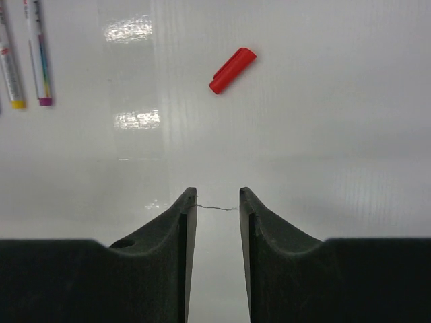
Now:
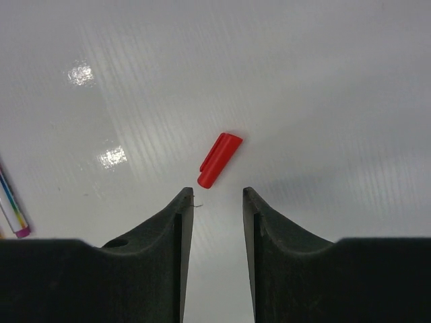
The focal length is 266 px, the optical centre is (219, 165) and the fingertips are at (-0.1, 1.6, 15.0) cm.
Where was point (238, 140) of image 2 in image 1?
[252, 55]
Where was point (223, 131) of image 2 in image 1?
[242, 46]
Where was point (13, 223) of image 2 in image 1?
[39, 89]
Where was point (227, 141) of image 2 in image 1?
[242, 55]
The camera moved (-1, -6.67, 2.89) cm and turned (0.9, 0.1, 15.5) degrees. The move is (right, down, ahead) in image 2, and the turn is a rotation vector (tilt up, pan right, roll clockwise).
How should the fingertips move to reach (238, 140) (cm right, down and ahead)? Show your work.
In image 1: (252, 55)
Lens distortion: small
With the camera's turn undone = (252, 55) rotated by (-0.9, -0.1, -15.5) degrees = (221, 55)
Parallax in y = 55 - 140 = -85 px
Pixels from centre = 55 - 165 = -110 px
Depth = (focal length * move down - pixels from centre * move ahead) / parallax = (266 * (-6.67) - (-110) * 2.89) / (-85) = (-1774.22 - (-317.9)) / (-85) = -1456.32 / (-85) = 17.1 cm
Right of the camera = (x - centre x) * depth / focal length = (238 - 219) * 17.1 / 266 = 1.2 cm
Down from the camera = (y - centre y) * depth / focal length = (140 - 165) * 17.1 / 266 = -1.6 cm
From the fingertips = (right, down, depth) - fingertips = (1.2, -1.6, 17.1) - (-0.1, 1.6, 15.0) = (1.3, -3.2, 2.1) cm
Between the fingers? no
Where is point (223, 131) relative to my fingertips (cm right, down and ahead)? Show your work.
In image 1: (242, 46)
Lens distortion: small
With the camera's turn undone = (242, 46) rotated by (-0.9, -0.1, -15.5) degrees = (210, 49)
Parallax in y = 49 - 131 = -82 px
Pixels from centre = 49 - 165 = -116 px
Depth = (focal length * move down - pixels from centre * move ahead) / parallax = (266 * (-6.67) - (-116) * 2.89) / (-82) = (-1774.22 - (-335.24)) / (-82) = -1438.98 / (-82) = 17.5 cm
Right of the camera = (x - centre x) * depth / focal length = (223 - 219) * 17.5 / 266 = 0.3 cm
Down from the camera = (y - centre y) * depth / focal length = (131 - 165) * 17.5 / 266 = -2.2 cm
From the fingertips = (right, down, depth) - fingertips = (0.3, -2.2, 17.5) - (-0.1, 1.6, 15.0) = (0.4, -3.8, 2.5) cm
Between the fingers? no
